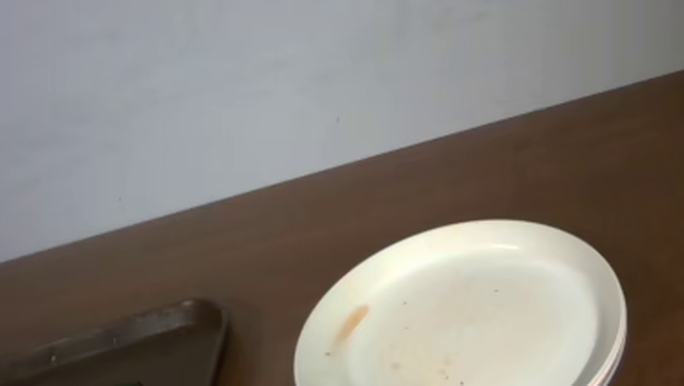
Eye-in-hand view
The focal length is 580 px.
Prompt: In this picture, how far from the camera is pixel (x=144, y=306), in inches? Answer in JSON.
Response: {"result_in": 20.5}

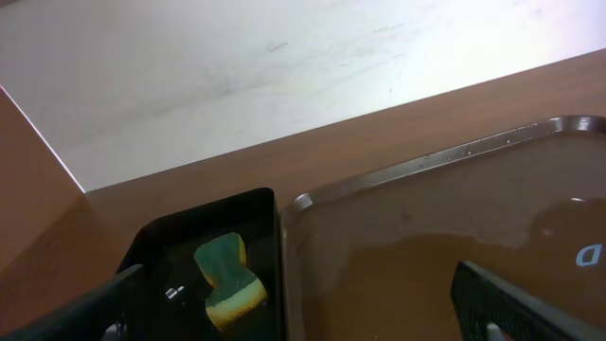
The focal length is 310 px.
Prompt: In this picture, how far from the camera is pixel (x=537, y=293), in inches? Answer in JSON.
Response: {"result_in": 9.1}

